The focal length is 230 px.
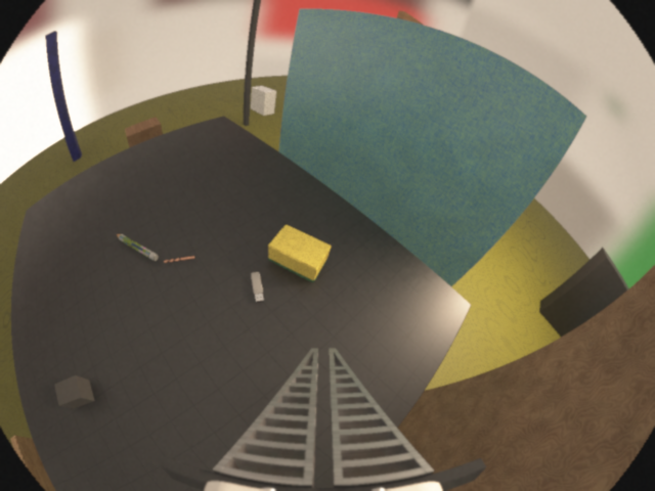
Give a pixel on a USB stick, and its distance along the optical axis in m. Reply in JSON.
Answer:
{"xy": [257, 286], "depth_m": 0.344}

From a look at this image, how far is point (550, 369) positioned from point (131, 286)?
2.515 feet

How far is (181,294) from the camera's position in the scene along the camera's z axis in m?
0.313

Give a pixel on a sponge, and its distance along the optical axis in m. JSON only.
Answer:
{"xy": [298, 253], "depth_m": 0.361}

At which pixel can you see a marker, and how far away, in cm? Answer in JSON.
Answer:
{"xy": [138, 248], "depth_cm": 32.7}

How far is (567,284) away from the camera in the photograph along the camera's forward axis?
3.572ft

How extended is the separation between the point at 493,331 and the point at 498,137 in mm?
1213

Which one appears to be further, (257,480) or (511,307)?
(511,307)

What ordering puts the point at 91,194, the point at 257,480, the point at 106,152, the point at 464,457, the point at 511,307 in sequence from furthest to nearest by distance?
the point at 106,152 → the point at 511,307 → the point at 91,194 → the point at 464,457 → the point at 257,480

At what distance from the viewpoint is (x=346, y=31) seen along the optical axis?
0.551 metres

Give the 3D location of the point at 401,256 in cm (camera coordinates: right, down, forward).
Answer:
(15.1, 2.2, 45.7)

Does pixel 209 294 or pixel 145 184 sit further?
pixel 145 184

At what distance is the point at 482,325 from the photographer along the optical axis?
1.138 meters

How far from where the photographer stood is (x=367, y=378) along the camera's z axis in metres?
0.292

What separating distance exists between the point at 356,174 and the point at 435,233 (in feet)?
1.215

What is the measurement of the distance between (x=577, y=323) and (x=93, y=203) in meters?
2.798

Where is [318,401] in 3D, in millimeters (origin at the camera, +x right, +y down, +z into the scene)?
(-12, 207, 261)

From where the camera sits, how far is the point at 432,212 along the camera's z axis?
712 mm

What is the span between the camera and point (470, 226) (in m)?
0.632

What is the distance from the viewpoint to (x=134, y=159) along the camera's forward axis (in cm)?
50.5
